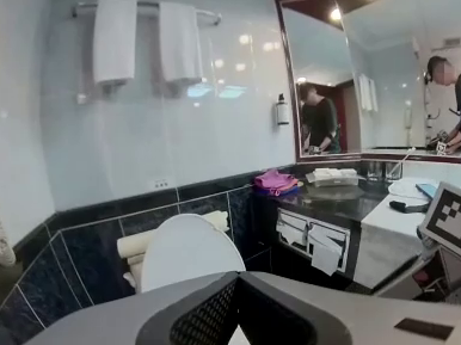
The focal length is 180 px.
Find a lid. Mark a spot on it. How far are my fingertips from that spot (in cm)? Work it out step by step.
Where the fingertips would meet: pixel (248, 264), depth ≈ 11.0 cm
Lid: pixel (190, 247), depth ≈ 54.0 cm
Ahead = object depth - fingertip depth = 54.0 - 11.0 = 43.0 cm
Right of the fingertips ≈ -15.1 cm
Down from the fingertips ≈ 15.7 cm
Straight-line distance = √(ahead² + right² + down²) = √(43.0² + (-15.1)² + 15.7²) = 48.2 cm
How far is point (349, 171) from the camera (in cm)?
81.0
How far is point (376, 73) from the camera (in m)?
0.78
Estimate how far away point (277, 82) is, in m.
0.91
